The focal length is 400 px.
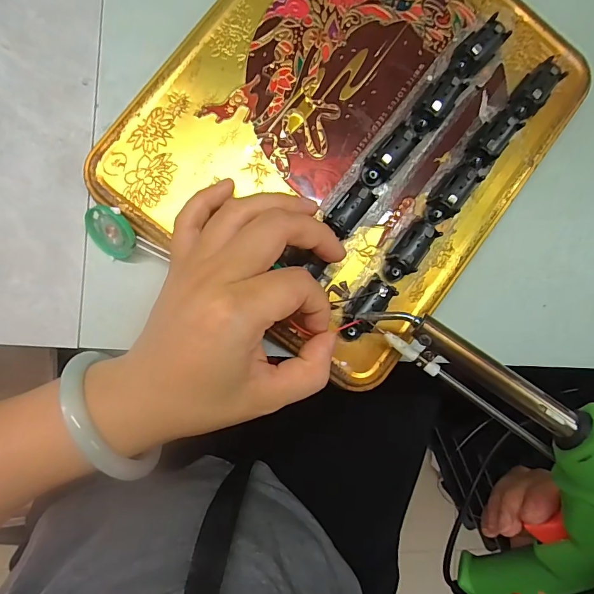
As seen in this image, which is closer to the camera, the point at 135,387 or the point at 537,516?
the point at 135,387

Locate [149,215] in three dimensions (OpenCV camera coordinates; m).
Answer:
(-0.076, -0.042, 0.206)

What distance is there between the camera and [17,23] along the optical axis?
0.698 ft

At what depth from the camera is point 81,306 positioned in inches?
8.42

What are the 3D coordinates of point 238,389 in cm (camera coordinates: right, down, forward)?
(-2.5, 3.9, 16.9)

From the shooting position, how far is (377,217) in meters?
0.22

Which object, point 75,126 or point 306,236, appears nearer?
point 306,236

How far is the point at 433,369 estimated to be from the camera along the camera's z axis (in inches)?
7.66

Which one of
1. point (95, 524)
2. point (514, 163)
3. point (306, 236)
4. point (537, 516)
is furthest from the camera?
point (95, 524)

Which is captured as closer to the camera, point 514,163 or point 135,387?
point 135,387

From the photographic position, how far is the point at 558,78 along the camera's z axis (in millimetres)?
222

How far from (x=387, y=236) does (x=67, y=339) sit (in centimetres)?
17.9

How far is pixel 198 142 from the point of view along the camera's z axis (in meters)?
0.21

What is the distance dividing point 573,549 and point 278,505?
0.23m

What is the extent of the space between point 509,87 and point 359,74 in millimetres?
88

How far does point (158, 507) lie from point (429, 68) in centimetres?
36.5

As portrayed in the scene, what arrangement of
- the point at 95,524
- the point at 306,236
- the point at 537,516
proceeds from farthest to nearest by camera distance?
the point at 95,524 → the point at 537,516 → the point at 306,236

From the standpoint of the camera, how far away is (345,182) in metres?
0.21

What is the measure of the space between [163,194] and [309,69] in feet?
0.34

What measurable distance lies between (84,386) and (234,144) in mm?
139

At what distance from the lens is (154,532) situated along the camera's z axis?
0.31 meters

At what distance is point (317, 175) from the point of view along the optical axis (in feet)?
0.70

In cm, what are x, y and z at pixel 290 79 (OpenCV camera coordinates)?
(-0.3, -11.6, 21.4)
